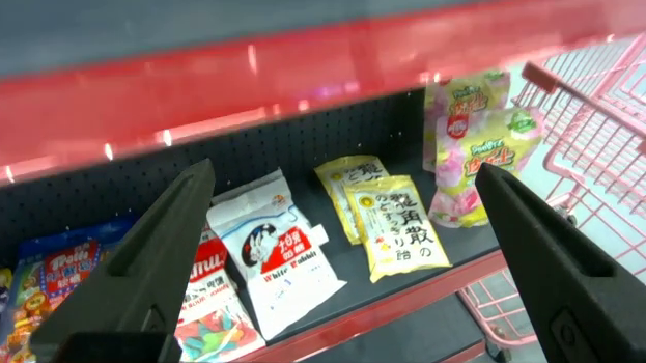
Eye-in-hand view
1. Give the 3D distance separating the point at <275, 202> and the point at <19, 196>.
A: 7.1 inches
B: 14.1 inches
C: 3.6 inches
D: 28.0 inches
B
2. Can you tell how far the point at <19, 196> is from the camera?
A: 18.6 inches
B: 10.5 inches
A
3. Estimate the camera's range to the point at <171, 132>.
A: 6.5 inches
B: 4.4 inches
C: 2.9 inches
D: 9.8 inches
A
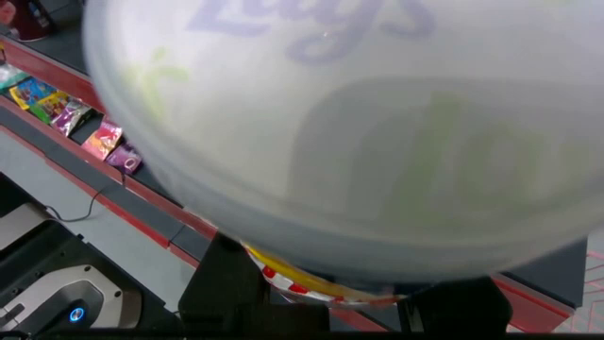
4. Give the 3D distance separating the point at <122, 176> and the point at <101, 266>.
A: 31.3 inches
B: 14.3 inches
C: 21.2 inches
C
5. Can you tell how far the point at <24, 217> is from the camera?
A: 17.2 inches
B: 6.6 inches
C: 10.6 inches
A
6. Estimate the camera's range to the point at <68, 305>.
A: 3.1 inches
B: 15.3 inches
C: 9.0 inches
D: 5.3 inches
B
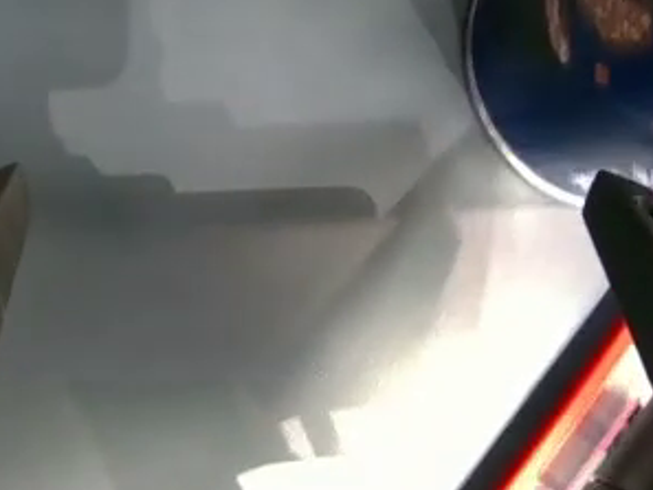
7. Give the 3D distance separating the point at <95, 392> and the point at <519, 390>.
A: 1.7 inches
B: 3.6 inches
B
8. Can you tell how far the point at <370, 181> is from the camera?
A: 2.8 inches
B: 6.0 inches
B
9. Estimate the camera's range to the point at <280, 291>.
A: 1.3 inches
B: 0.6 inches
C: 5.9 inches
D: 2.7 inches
C
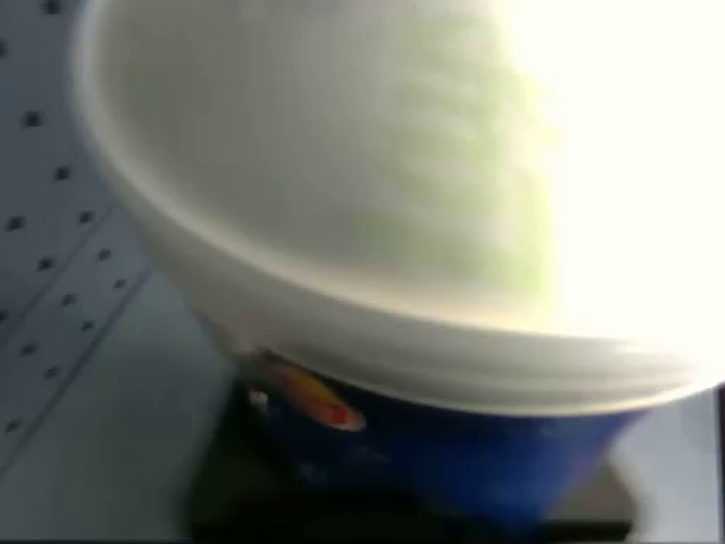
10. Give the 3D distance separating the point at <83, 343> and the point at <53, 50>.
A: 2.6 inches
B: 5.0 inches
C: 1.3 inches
B
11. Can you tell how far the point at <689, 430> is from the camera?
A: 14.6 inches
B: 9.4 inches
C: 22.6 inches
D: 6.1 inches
B
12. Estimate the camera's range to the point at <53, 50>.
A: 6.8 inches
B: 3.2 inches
A
